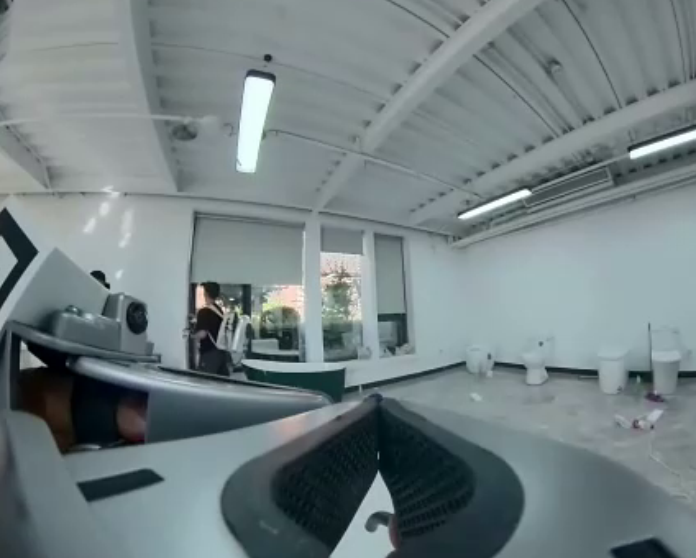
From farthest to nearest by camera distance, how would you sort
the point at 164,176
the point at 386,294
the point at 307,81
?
the point at 386,294 → the point at 164,176 → the point at 307,81

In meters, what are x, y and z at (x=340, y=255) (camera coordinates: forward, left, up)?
(3.778, 0.116, 0.363)

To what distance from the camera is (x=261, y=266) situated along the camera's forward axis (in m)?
3.351

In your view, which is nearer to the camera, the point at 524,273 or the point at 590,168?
the point at 590,168

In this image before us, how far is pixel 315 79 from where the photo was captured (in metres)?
1.512

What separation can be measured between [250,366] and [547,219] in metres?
4.545

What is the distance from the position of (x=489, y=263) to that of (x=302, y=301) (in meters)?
3.272

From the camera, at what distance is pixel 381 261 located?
4083mm

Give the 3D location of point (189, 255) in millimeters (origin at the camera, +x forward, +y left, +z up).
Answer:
(2873, 1979, 292)

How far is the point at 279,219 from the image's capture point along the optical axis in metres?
3.338

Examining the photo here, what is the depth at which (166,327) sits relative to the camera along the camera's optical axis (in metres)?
2.691

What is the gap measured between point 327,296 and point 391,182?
1832mm

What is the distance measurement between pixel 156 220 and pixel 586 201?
214.22 inches

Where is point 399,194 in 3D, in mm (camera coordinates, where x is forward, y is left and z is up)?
(3348, -716, 1204)

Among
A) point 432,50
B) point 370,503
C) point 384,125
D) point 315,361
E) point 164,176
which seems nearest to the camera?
point 370,503

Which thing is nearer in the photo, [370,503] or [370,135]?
[370,503]

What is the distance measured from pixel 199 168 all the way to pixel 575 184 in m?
4.454

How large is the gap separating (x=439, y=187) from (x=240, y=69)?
2.654 metres

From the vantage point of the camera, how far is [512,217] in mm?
3357

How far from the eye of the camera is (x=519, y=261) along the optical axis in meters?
3.475

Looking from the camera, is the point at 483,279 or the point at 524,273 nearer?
the point at 524,273

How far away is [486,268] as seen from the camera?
4052 mm

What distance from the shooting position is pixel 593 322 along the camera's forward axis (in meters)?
2.385
